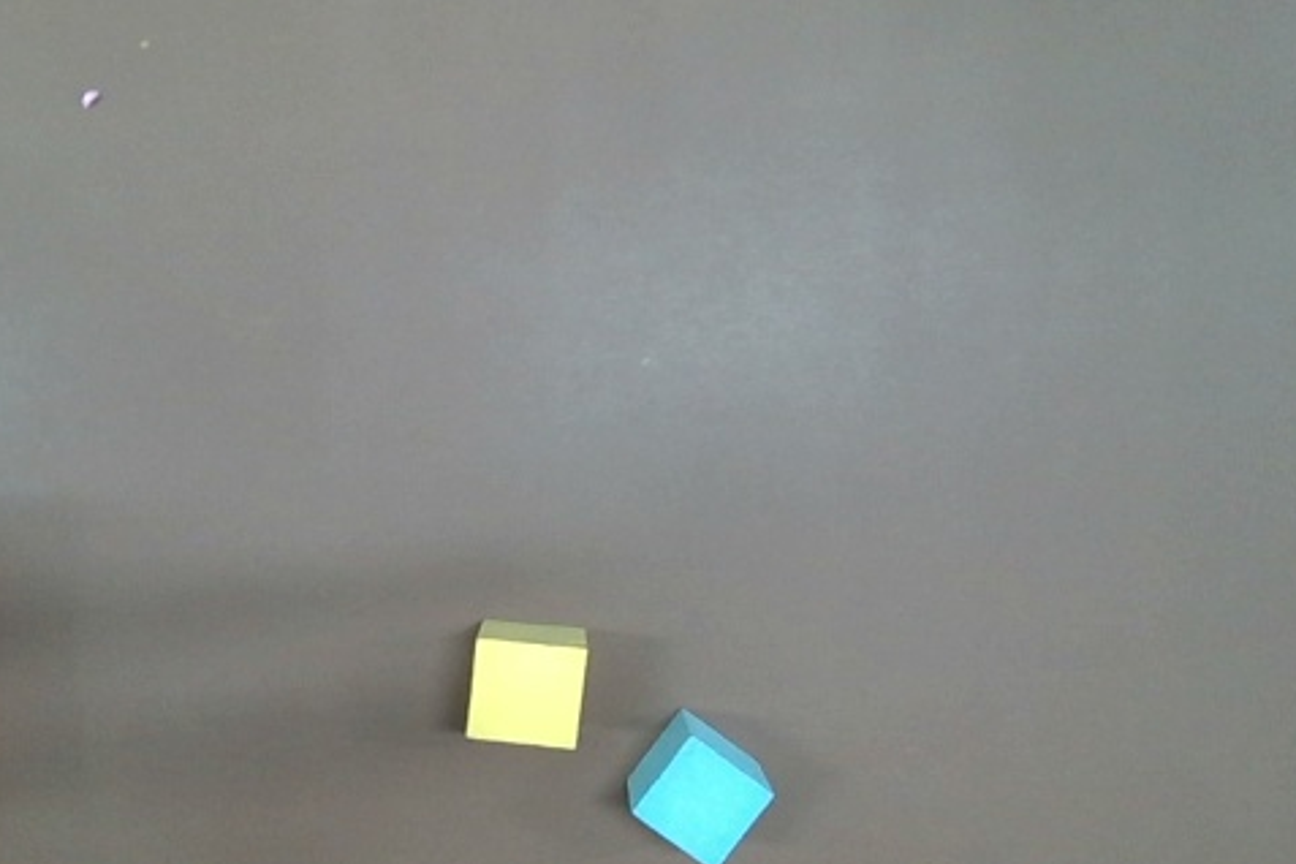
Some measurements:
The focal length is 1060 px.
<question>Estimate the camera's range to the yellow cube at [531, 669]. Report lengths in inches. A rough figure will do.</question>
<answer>23 in.</answer>
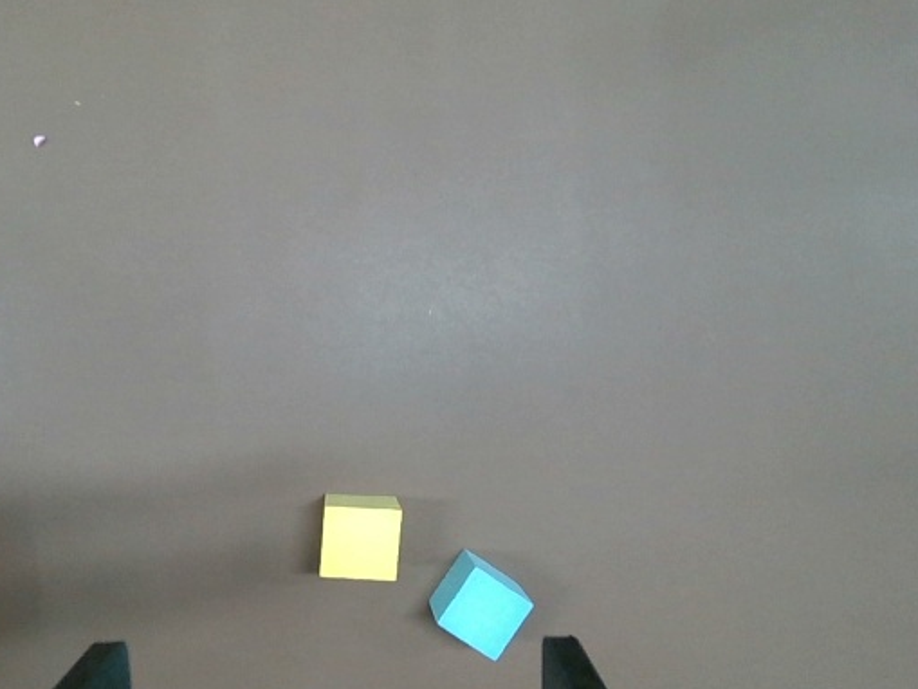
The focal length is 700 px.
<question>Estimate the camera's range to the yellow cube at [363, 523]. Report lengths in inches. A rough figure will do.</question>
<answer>22 in.</answer>
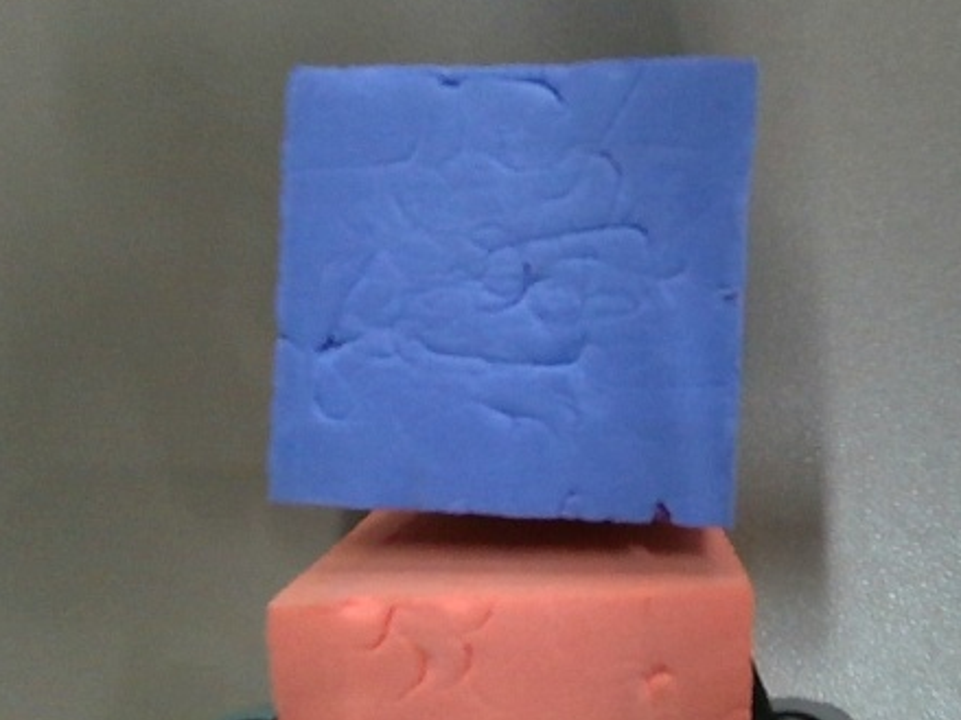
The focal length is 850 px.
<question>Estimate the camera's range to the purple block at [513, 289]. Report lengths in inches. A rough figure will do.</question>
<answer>4 in.</answer>
